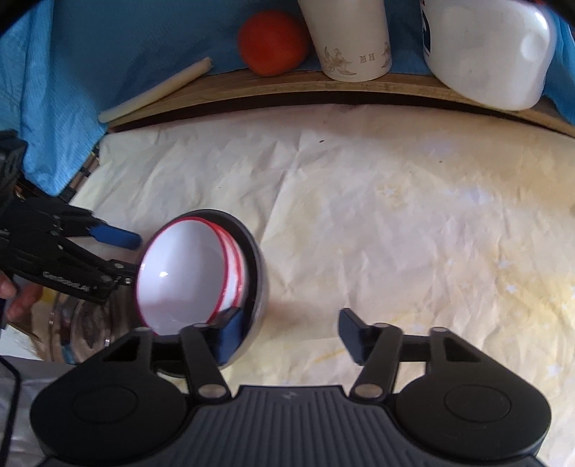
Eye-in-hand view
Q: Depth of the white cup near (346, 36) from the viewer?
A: Roughly 5.9 inches
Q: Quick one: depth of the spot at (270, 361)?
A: Roughly 7.4 inches
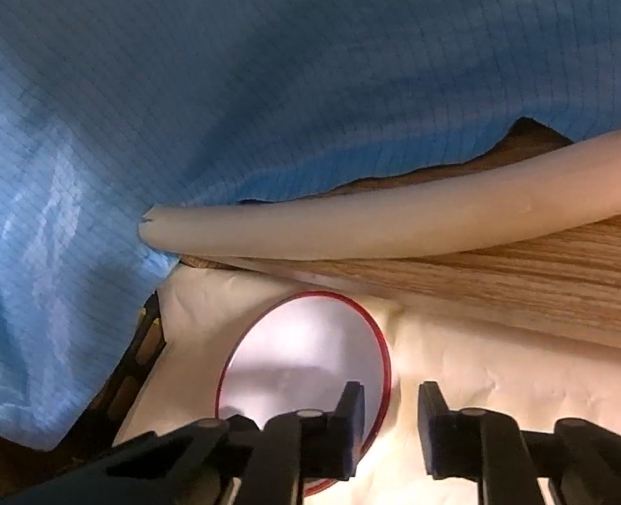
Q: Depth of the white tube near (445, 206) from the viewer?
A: Roughly 5.0 inches
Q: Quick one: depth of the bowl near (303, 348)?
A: Roughly 7.3 inches
